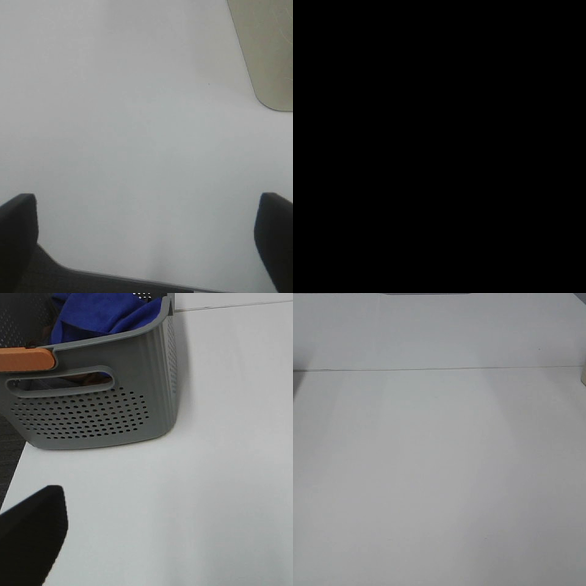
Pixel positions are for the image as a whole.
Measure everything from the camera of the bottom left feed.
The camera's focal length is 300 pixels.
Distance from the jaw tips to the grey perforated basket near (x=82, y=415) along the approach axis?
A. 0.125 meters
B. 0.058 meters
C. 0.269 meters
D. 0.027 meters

C

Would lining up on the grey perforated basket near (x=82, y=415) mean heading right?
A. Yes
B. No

B

